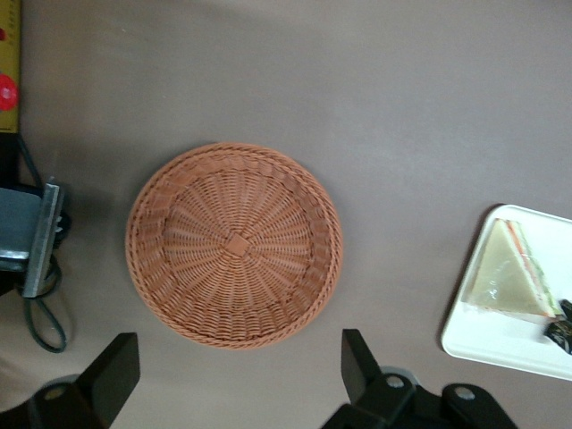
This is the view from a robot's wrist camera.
viewer distance to the point at column 206, row 323 (centimetres) = 51.7
camera range to the point at column 364, row 330 (centimetres) = 57.1
the point at column 298, row 197 camera depth (centimetres) = 49.7
nearest to cam (the point at column 134, row 275|the point at column 412, row 296) = point at column 134, row 275
